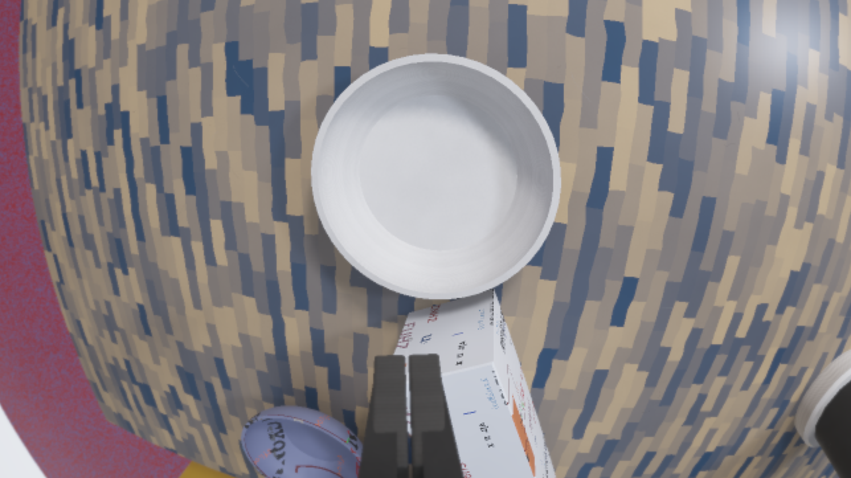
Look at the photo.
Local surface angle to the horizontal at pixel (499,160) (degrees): 0
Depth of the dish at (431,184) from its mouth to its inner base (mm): 19
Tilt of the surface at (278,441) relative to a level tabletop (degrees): 38
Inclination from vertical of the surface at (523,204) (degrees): 48
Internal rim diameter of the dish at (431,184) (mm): 105
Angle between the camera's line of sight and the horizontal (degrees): 68
